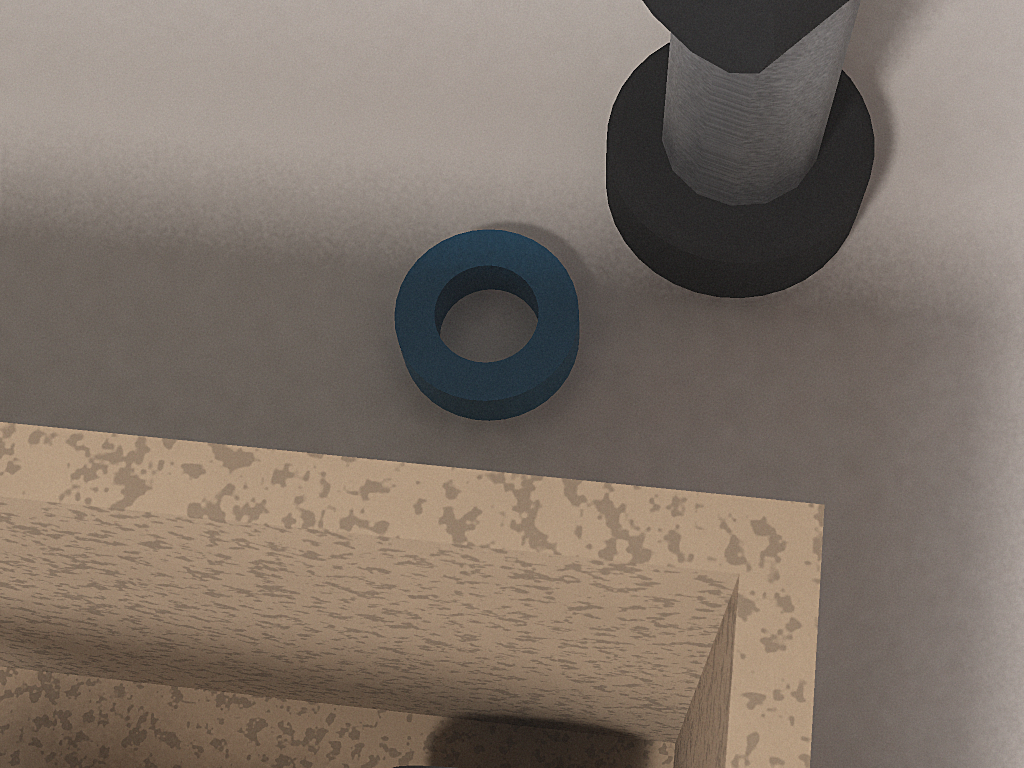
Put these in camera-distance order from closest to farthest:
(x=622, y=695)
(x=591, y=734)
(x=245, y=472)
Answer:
(x=245, y=472) → (x=622, y=695) → (x=591, y=734)

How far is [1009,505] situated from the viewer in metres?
0.482

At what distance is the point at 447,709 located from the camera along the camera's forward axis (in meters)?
0.450

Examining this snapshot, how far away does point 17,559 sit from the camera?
1.039 ft

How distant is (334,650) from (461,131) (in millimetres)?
216

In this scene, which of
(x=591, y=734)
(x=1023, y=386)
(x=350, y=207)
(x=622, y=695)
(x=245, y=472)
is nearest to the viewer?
(x=245, y=472)

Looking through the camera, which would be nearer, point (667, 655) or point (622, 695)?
point (667, 655)

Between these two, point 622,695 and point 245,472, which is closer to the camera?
point 245,472

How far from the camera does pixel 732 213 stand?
0.480m

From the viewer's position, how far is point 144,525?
27.4cm

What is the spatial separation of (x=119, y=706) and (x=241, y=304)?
5.18 inches

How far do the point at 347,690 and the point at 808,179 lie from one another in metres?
0.203

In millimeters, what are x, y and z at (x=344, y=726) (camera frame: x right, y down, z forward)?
(-49, 100, 466)

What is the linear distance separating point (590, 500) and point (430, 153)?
28.9 cm

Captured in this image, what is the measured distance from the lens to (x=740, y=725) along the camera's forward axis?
248 millimetres

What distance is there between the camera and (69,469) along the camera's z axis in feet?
0.878

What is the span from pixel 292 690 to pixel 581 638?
0.151 meters

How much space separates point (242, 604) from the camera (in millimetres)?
334

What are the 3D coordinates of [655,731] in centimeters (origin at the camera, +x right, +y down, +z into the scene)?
(4.0, 9.6, 44.2)

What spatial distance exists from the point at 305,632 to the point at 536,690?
2.71 inches

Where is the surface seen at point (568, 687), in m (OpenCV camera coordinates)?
(0.014, 0.073, 0.387)

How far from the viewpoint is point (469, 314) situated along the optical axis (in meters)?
0.511
